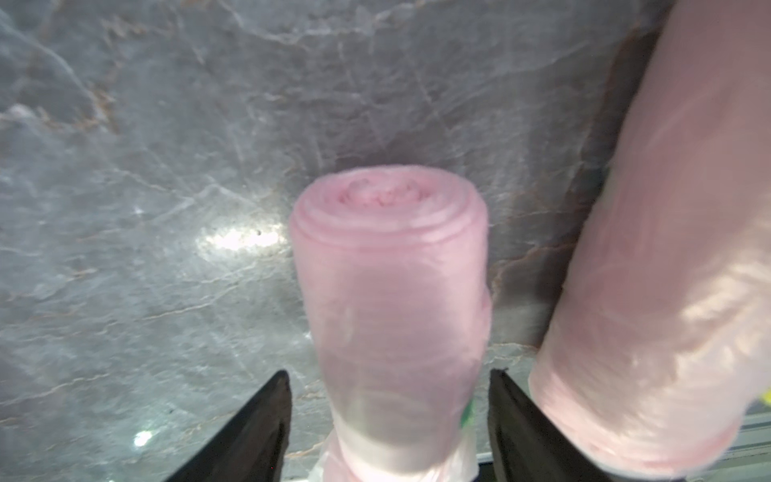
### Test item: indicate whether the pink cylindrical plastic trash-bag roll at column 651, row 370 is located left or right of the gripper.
right

